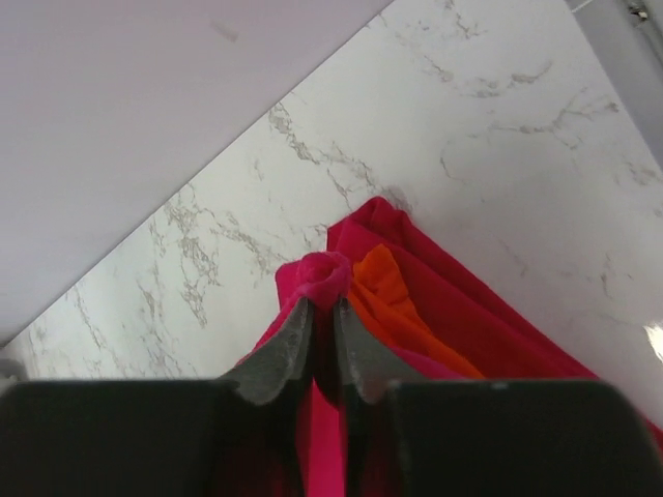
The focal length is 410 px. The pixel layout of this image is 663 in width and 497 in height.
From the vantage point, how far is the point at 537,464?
30 mm

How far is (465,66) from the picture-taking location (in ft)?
0.79

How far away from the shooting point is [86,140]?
0.944 feet

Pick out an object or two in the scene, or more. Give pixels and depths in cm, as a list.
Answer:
- orange t-shirt (391,291): 24.6 cm
- crimson t-shirt (487,316): 22.3 cm

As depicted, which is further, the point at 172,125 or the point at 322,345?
the point at 172,125

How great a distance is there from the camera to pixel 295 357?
0.09m

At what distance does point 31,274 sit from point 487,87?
53.5 cm

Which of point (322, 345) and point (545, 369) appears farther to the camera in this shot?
point (545, 369)

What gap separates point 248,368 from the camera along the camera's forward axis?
0.08 metres

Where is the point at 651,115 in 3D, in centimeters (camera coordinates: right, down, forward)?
(15.5, -6.5, 19.3)

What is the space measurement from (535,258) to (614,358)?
0.206 feet

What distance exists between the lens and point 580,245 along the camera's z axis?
0.690ft

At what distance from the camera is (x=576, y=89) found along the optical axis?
20.8cm

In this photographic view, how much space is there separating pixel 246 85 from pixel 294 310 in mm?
223

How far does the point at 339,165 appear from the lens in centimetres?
29.5

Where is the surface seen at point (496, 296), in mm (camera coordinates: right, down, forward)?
(96, 27, 231)

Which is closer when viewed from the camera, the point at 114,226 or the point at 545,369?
the point at 545,369

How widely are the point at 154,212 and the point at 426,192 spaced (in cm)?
30.8
